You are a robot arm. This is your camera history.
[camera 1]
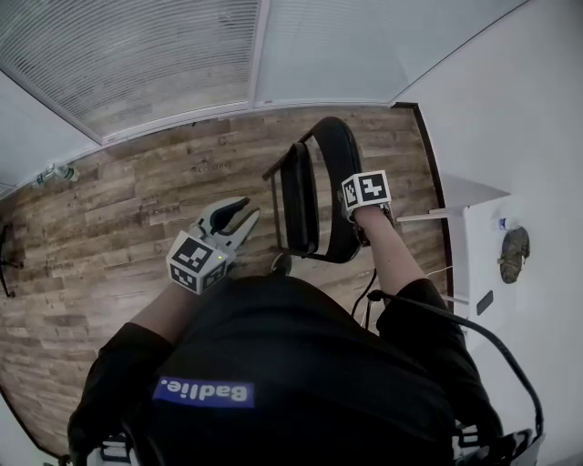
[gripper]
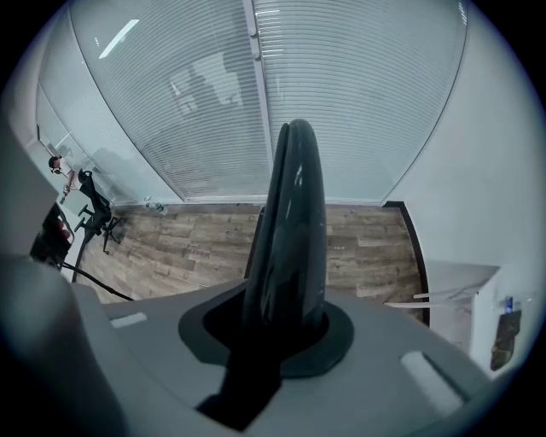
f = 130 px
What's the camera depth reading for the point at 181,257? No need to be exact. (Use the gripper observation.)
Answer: Depth: 1172 mm.
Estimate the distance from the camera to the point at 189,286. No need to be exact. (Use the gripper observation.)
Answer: Its depth is about 1008 mm.
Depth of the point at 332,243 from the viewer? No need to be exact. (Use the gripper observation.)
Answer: 1145 mm from the camera.
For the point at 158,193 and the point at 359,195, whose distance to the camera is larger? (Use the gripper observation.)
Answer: The point at 158,193 is the more distant one.
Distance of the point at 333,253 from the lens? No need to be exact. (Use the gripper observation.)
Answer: It's roughly 1098 mm from the lens.
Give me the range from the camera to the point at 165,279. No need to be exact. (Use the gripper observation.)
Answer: Its depth is about 1067 mm.
